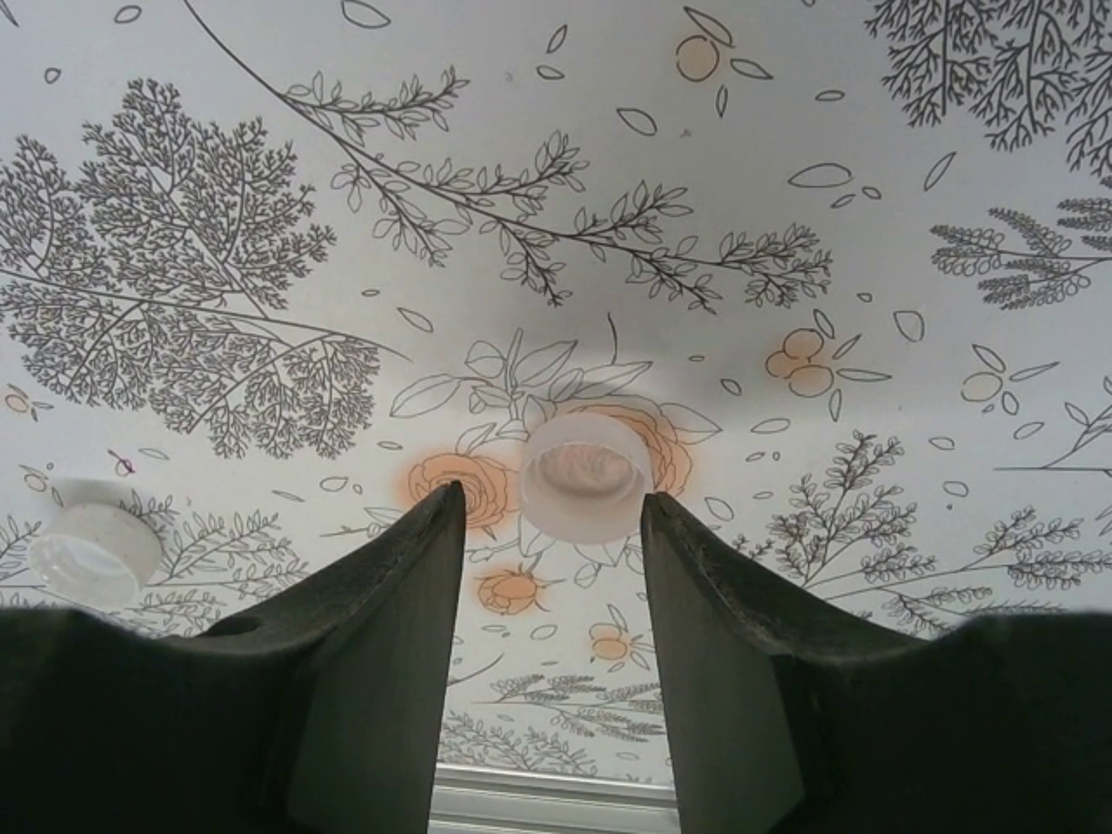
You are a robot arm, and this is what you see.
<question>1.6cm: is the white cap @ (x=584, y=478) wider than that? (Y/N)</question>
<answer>Y</answer>
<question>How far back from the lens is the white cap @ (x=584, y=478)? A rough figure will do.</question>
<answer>17cm</answer>
